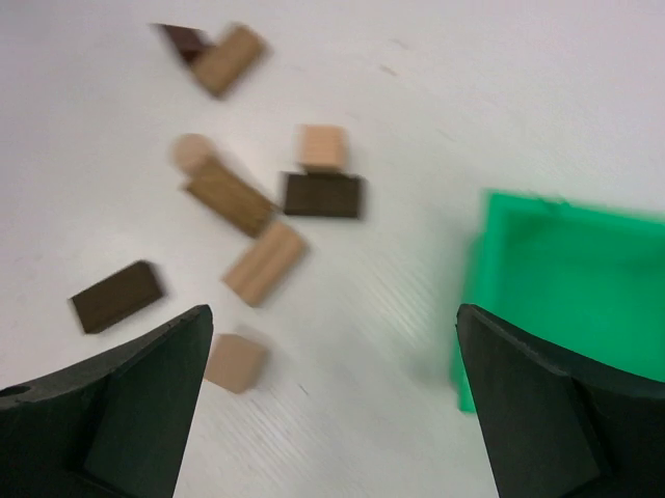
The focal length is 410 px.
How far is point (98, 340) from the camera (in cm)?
29.8
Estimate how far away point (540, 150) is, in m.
0.29
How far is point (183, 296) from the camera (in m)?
0.30
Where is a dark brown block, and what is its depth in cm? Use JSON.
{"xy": [130, 289], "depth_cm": 29.0}
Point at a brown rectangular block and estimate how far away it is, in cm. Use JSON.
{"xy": [277, 249], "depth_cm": 28.7}
